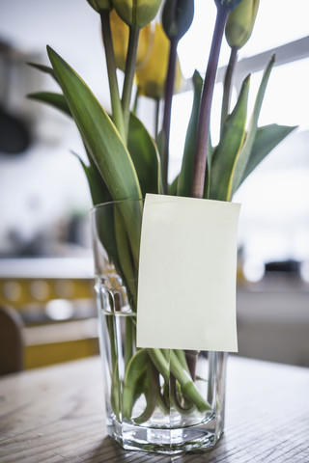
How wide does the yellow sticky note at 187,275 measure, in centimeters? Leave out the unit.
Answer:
4.9
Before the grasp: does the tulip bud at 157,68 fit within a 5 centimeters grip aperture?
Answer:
Yes.
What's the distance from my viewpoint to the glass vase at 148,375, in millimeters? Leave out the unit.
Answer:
373
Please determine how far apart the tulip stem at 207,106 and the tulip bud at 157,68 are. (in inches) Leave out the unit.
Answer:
3.2
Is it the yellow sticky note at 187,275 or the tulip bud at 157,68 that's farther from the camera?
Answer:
tulip bud
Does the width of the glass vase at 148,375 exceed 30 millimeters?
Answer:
Yes.
